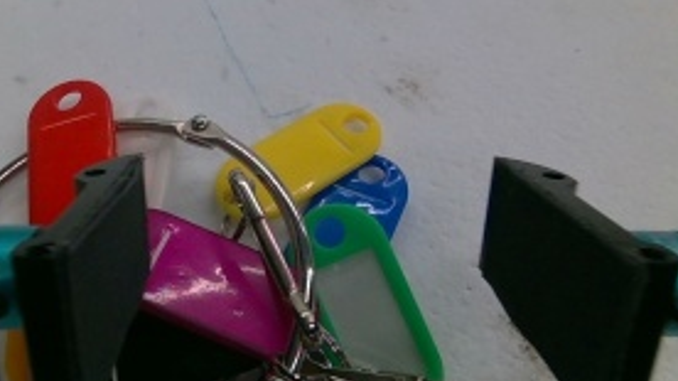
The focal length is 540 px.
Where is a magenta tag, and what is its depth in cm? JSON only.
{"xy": [205, 281], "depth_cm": 10.6}
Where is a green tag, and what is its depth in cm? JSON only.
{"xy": [372, 296], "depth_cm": 11.5}
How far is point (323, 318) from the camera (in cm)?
11.2
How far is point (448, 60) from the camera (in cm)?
16.6
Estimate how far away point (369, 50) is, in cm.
16.6
